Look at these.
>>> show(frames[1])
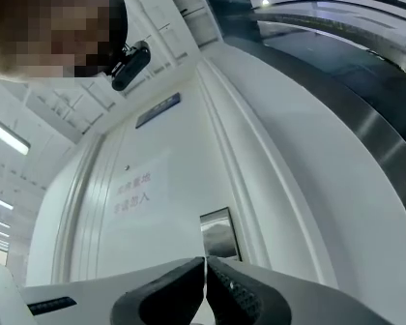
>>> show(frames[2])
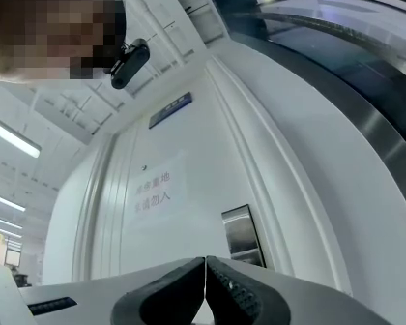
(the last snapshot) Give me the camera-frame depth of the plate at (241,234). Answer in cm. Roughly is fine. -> The depth is 28 cm.
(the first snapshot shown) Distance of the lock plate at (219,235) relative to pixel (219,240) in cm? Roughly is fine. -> 1 cm or so.
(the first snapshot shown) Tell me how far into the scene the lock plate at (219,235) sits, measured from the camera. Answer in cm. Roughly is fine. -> That's 26 cm.
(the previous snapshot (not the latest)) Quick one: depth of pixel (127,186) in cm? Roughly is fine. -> Looks like 49 cm.
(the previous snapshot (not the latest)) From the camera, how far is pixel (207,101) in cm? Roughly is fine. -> About 52 cm from the camera.
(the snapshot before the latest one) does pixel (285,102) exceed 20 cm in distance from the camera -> Yes
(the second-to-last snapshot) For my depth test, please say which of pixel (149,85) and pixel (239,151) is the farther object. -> Pixel (149,85) sits farther back.
